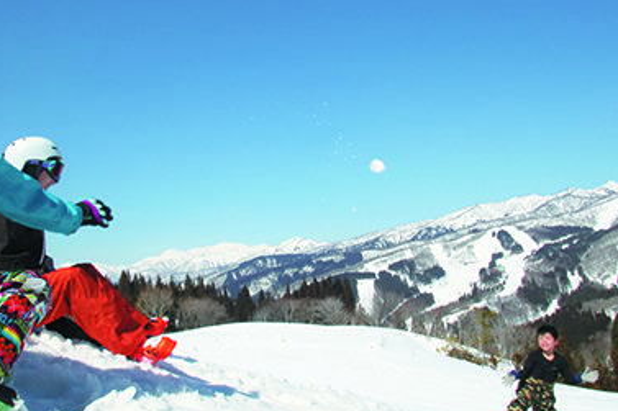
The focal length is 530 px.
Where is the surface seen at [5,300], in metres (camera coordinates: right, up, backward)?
(-1.57, -0.49, -2.62)

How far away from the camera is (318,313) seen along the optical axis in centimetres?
7687

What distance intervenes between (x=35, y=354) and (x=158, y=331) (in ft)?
3.24

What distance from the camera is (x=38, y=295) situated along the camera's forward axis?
2.79 meters

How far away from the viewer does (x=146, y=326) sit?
451 cm

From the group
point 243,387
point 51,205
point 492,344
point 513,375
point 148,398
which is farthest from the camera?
point 492,344

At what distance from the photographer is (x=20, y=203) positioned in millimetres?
2520

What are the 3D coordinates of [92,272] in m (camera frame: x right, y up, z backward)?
(-1.75, -0.54, -4.13)

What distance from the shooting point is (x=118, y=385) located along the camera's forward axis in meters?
3.68

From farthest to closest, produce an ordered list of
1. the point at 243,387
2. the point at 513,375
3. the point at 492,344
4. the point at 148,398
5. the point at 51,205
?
1. the point at 492,344
2. the point at 513,375
3. the point at 243,387
4. the point at 148,398
5. the point at 51,205

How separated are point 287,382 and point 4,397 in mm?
4725

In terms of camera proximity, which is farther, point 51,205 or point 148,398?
point 148,398

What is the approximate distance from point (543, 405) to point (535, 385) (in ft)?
0.76

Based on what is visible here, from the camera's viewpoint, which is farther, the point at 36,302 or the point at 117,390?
the point at 117,390

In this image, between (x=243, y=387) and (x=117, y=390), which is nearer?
(x=117, y=390)

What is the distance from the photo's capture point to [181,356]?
270 inches

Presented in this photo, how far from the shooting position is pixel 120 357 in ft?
15.9

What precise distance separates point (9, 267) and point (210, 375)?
256 centimetres

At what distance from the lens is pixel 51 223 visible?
266 centimetres

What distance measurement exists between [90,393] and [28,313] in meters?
0.93

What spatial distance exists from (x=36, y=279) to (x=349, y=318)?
249 ft

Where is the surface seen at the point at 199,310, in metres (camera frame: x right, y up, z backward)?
(-15.72, -14.70, -73.42)

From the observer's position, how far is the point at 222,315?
255 ft
